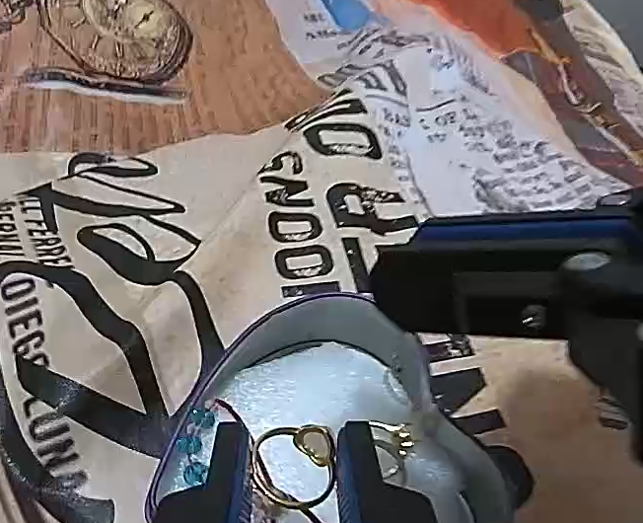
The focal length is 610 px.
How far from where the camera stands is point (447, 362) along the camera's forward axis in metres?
0.229

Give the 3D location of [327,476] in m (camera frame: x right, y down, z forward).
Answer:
(0.002, 0.062, 0.168)

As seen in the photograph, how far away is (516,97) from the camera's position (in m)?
0.413

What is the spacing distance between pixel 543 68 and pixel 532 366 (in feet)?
1.266

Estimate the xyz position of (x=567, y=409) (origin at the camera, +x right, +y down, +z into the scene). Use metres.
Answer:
(0.093, 0.054, 0.209)

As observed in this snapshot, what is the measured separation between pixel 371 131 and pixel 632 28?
2.042m

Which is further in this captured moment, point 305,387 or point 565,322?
point 305,387

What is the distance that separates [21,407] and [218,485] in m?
0.107

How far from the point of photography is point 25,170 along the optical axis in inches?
13.40

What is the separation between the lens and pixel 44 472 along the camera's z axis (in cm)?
16.4

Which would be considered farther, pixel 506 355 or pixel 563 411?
pixel 506 355

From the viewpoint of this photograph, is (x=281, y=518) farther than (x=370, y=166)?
No

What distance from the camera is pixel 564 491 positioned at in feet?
0.602

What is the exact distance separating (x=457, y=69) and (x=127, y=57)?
0.774 ft

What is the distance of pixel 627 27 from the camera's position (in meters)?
1.844

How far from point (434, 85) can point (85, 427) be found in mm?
298

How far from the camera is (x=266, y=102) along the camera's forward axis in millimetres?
443

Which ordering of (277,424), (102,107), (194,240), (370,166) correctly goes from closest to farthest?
1. (277,424)
2. (194,240)
3. (370,166)
4. (102,107)

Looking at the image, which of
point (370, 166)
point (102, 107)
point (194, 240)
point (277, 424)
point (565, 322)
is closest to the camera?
point (565, 322)

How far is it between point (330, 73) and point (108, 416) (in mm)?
350

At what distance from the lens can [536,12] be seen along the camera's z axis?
1.910 ft

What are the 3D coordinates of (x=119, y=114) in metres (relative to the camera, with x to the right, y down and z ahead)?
(-0.135, -0.100, 0.385)

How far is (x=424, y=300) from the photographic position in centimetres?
11.4
